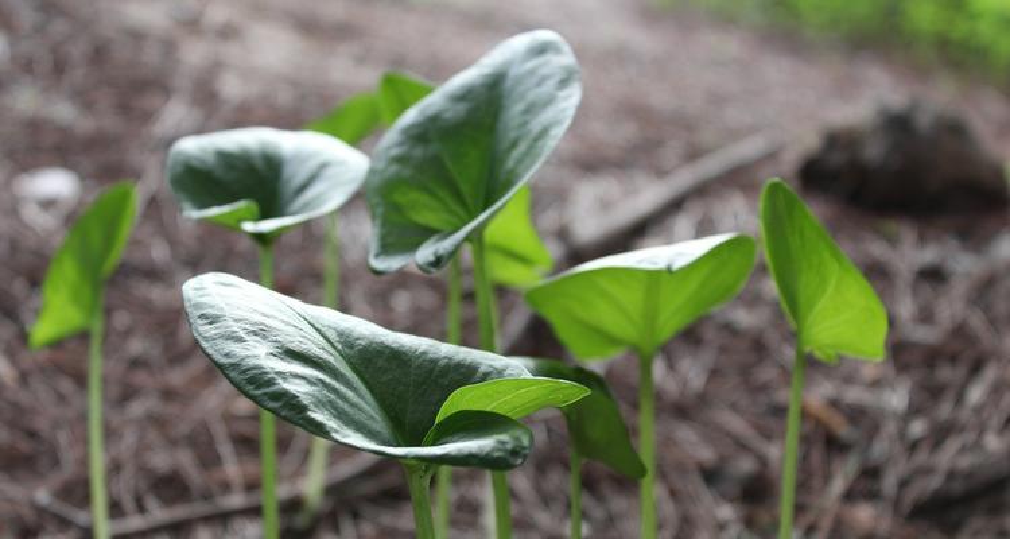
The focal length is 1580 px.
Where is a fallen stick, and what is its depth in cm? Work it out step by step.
Pixel: (225, 501)
Endpoints: (39, 507), (400, 477)
Apparent size = √((400 - 39)² + (507 - 477)²) = 362 px
Real size ≈ 12.6 cm
Distance from the camera = focal length · real size / apparent size = 1580 · 12.6 / 362 = 55.0 cm
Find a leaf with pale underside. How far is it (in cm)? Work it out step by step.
Pixel: (353, 376)
Endpoints: (186, 309), (528, 446)
Apparent size = √((528 - 186)² + (446 - 309)²) = 368 px
Real size ≈ 8.3 cm
Distance from the camera = focal length · real size / apparent size = 1580 · 8.3 / 368 = 35.6 cm
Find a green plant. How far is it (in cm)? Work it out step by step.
Pixel: (352, 132)
Endpoints: (299, 524), (384, 76)
Apparent size = √((384 - 299)² + (524 - 76)²) = 456 px
Real size ≈ 15.2 cm
Distance from the camera = focal length · real size / apparent size = 1580 · 15.2 / 456 = 52.7 cm
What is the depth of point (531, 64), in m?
0.430
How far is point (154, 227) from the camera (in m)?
0.738
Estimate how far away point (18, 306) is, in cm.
64.9
